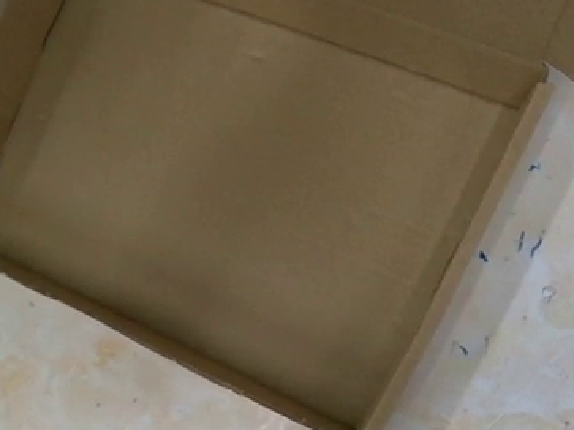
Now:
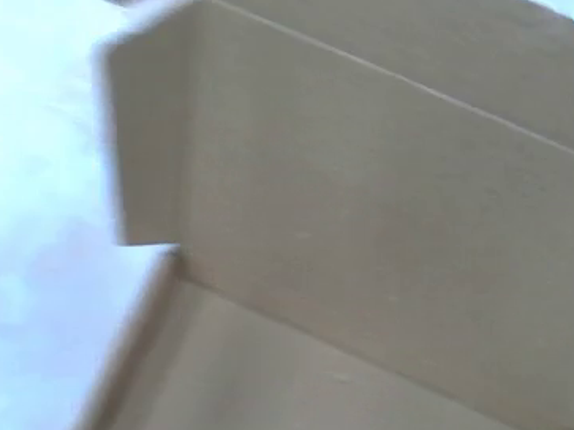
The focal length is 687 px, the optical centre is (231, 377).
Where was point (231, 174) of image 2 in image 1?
out of view
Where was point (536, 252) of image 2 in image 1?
out of view
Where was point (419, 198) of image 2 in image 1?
out of view
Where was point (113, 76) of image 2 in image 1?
out of view
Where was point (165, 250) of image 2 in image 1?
out of view
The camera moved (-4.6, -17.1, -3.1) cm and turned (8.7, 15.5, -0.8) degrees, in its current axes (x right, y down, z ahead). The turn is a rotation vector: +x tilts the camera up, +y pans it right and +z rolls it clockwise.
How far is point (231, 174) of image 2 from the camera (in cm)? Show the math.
Same point in image 1: out of view, so can't triangulate
Depth by eye ≈ 22.9 cm
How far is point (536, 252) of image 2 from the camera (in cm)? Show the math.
Same point in image 1: out of view, so can't triangulate
Depth by eye ≈ 20.6 cm
